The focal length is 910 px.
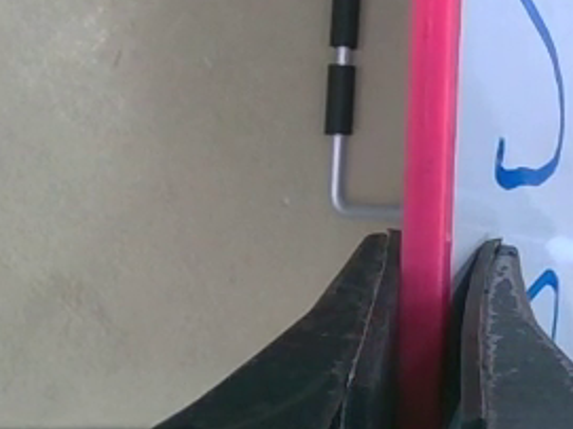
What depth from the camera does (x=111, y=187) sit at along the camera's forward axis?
322 millimetres

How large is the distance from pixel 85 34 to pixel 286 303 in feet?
0.380

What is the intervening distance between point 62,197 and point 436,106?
21.7 centimetres

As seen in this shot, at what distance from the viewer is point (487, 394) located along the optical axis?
0.085 metres

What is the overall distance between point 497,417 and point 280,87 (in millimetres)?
263

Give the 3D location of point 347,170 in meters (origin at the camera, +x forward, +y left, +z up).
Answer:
(0.343, -0.024, 0.017)

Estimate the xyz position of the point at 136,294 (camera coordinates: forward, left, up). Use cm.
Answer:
(32.8, 4.8, -2.6)

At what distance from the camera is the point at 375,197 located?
0.347 m

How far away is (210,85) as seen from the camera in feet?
1.074

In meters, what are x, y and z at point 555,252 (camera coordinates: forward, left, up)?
(0.181, -0.055, -0.008)

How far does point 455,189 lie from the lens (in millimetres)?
126

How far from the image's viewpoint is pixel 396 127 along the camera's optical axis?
0.347 m

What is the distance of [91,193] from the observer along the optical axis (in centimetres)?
32.1

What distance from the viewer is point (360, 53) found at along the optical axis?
13.37 inches

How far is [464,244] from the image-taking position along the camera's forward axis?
5.13 inches

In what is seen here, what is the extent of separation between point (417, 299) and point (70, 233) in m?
0.218

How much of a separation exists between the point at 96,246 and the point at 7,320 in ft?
0.112
